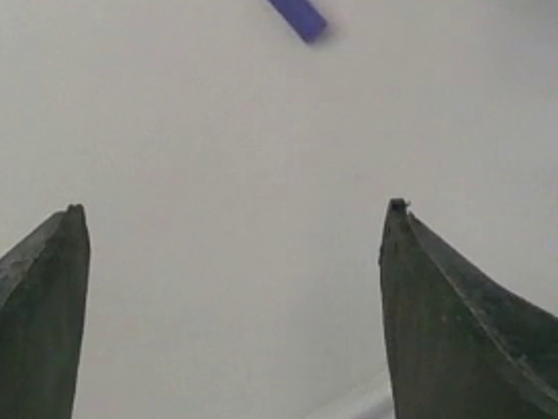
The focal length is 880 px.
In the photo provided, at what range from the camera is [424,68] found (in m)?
0.37

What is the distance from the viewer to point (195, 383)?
1.093 feet

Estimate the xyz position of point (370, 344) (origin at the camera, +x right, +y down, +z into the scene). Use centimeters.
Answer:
(3.5, 5.2, 35.3)

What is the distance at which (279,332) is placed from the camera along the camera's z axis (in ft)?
1.13

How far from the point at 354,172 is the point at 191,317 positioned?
8.7cm

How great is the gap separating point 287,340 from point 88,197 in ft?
0.31

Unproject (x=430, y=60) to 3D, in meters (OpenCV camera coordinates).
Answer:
(0.063, -0.064, 0.372)

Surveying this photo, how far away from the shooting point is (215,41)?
0.35m

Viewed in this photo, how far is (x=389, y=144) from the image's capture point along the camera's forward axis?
0.36 m

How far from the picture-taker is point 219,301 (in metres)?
0.34

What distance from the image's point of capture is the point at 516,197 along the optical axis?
37.6cm

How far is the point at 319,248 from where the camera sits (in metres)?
0.35

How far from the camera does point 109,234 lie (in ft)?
1.08

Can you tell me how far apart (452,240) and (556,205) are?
0.168 feet

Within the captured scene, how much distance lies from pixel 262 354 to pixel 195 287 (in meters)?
0.04

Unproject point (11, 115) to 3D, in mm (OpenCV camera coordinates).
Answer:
(-101, -35, 325)
